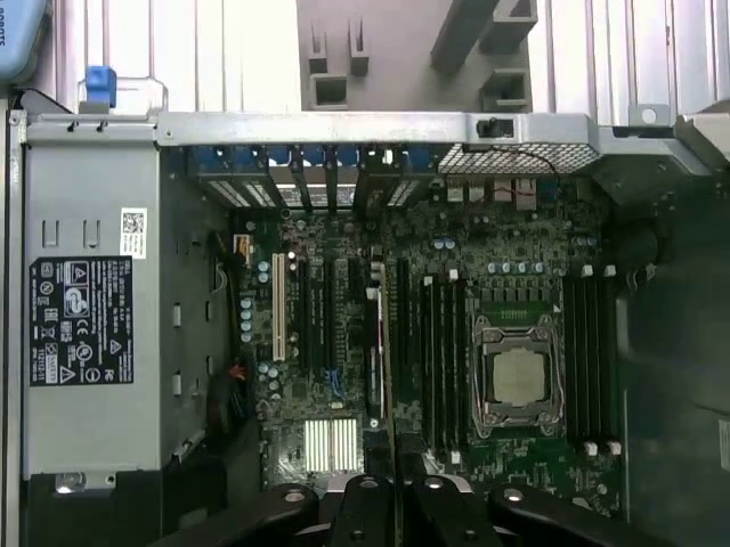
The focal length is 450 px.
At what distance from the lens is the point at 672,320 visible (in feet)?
1.074

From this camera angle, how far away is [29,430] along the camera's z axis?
0.722 ft

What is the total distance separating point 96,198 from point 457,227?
266 mm

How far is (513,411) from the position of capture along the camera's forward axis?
1.236 ft

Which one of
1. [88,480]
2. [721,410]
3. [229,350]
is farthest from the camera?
[229,350]

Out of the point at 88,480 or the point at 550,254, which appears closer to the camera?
the point at 88,480

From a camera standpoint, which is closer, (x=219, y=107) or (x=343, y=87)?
(x=343, y=87)

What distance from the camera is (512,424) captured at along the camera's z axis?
1.234 ft

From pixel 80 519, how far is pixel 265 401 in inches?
6.42

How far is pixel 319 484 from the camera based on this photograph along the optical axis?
0.364 m

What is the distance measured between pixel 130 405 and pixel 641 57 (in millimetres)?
505

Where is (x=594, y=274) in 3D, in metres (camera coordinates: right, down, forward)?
(0.196, -0.005, 0.380)

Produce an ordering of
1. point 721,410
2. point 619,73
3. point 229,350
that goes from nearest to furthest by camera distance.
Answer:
1. point 721,410
2. point 229,350
3. point 619,73

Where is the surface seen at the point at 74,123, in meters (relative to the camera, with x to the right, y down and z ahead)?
(-0.144, -0.078, 0.224)

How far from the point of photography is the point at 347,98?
1.296 feet

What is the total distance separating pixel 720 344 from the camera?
28.3cm

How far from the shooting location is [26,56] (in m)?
0.359

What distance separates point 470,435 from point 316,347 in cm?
15.0

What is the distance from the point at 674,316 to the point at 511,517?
295mm

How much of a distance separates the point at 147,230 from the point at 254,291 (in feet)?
0.490

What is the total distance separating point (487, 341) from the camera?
379 mm

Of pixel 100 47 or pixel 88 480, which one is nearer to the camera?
pixel 88 480

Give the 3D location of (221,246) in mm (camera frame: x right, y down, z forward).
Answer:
(-98, -23, 313)
